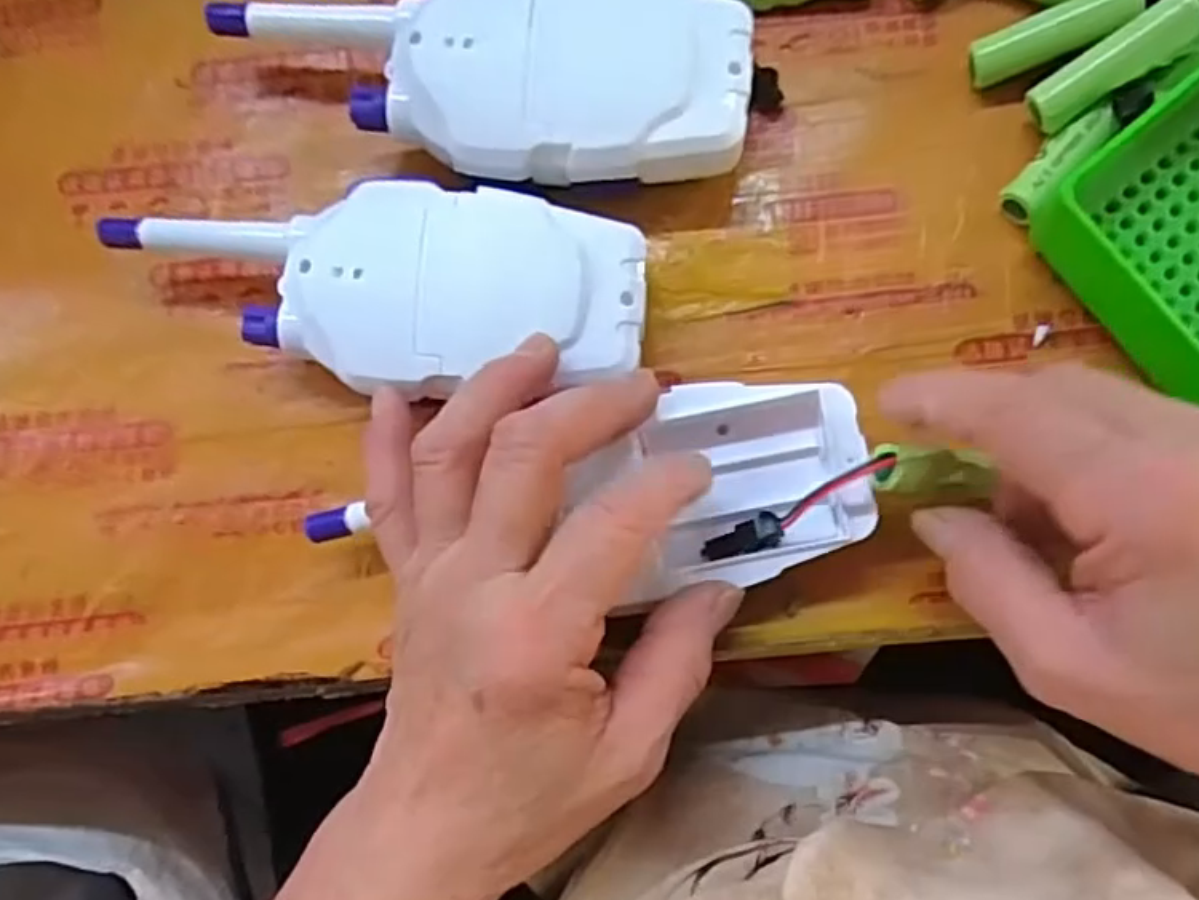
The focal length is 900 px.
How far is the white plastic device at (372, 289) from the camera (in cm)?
28.4
